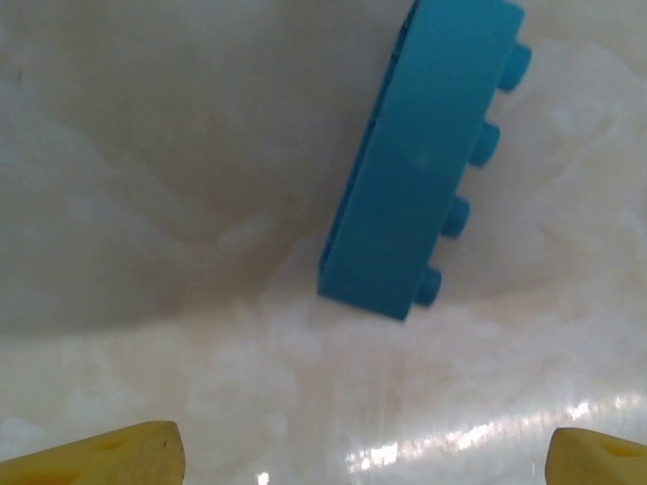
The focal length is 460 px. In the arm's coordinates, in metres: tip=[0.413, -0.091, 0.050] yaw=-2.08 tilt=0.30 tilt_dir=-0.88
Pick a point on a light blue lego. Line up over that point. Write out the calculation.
Light blue lego: at (423, 162)
Going straight down, the gripper lands at: (352, 380)
Error right in the image ≈ 0.011 m
Error up in the image ≈ 0.058 m
Image right, in the arm's axes = (cos(yaw), sin(yaw)) = (cos(-2.08), sin(-2.08)) = (-0.487, -0.873)
Image up, in the arm's axes = (-sin(yaw), cos(yaw)) = (0.873, -0.487)
Move = error right * image right + error up * image up = 0.011 * (-0.487, -0.873) + 0.058 * (0.873, -0.487) = (0.045, -0.038) m
Goal = tip + move = (0.413, -0.091) + (0.045, -0.038) = (0.458, -0.129) m
Length of the move = sqrt(0.045^2 + (-0.038)^2) = 0.059 m
Lined up before moving (within 0.02 m)? 0.059 >= 0.02, so no
